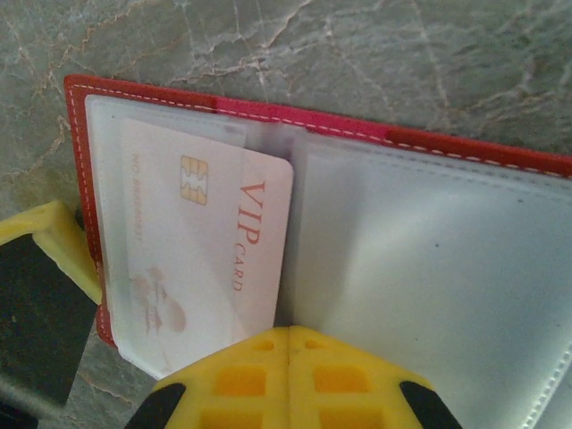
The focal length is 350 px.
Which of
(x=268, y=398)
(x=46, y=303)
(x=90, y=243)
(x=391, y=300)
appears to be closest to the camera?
(x=268, y=398)

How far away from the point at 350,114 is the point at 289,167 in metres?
0.019

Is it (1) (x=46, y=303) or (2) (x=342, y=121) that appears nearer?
(2) (x=342, y=121)

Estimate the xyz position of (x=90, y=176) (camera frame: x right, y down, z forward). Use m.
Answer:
(-0.070, -0.012, 0.122)

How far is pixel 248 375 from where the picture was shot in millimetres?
71

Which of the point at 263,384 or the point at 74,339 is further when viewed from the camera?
the point at 74,339

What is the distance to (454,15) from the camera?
0.198 feet

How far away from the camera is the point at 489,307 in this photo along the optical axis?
0.071 metres

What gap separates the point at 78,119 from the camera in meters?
0.117

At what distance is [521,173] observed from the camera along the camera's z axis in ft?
0.202

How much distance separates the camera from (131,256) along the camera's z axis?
0.123 meters

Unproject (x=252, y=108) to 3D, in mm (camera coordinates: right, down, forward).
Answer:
(-9, -25, 84)

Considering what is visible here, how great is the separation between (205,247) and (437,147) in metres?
0.070

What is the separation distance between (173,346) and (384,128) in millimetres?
106

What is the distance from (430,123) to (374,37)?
0.066 ft

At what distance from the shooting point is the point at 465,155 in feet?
0.213

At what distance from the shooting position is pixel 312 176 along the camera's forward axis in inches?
3.23
